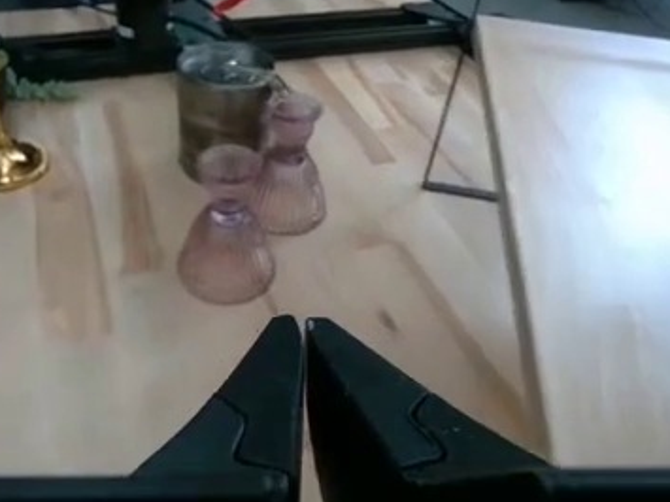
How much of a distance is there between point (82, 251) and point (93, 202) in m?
0.054

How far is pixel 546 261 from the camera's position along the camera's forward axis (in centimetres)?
24.8

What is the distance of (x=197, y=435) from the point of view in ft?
0.213

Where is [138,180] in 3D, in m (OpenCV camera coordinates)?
(-0.158, -0.057, 0.479)

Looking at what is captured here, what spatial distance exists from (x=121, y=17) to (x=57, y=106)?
0.376 ft

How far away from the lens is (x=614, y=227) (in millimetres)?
272

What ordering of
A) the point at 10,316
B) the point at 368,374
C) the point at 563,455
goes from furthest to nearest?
the point at 10,316 > the point at 563,455 > the point at 368,374

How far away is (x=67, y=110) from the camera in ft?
1.760

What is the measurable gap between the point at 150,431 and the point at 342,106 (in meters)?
0.383

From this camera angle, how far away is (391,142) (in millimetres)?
570

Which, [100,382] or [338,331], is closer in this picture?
[338,331]

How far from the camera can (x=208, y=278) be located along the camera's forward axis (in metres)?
0.396

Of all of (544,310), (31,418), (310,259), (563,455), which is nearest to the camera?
(563,455)

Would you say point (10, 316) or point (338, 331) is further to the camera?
point (10, 316)

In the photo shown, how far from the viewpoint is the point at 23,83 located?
0.539 meters

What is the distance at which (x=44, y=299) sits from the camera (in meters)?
0.378

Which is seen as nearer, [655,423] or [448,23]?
[655,423]

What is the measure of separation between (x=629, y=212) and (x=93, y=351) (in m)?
0.291

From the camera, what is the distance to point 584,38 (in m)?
0.422

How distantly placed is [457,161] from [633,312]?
0.341 meters

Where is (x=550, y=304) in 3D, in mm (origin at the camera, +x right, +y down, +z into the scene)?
(76, 19, 230)

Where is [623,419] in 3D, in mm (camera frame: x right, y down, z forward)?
(87, 51, 198)

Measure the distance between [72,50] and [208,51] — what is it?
7.96 inches
